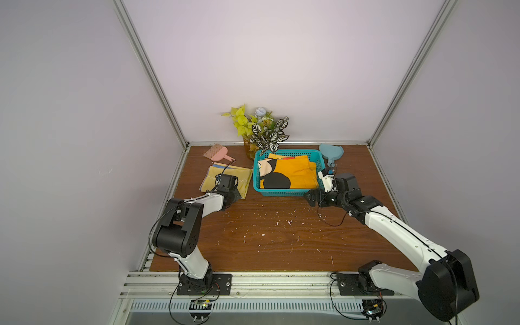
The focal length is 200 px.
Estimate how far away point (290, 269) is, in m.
0.781
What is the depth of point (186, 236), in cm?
47.2
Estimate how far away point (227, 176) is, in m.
0.788
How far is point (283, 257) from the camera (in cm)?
81.5
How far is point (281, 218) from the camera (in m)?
0.921
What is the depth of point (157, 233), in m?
0.481
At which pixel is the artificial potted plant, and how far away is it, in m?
(263, 130), 0.932 m
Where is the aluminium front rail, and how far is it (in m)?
(137, 305), 0.717 m
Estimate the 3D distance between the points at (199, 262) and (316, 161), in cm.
72.7
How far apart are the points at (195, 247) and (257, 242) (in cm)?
39.2
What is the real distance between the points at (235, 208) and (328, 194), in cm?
45.5
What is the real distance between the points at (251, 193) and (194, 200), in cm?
46.1
